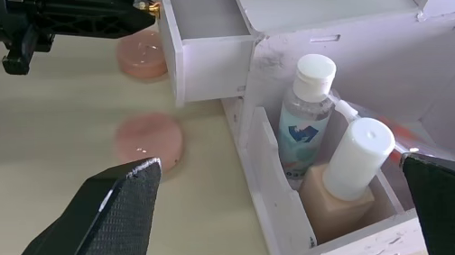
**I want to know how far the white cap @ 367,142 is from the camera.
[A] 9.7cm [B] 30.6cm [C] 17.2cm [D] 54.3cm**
C

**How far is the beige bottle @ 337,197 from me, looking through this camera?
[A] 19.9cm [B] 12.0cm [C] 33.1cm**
A

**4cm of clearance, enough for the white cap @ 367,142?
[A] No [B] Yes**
B

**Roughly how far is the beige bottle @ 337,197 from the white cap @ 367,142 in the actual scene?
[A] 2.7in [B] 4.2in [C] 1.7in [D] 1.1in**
C

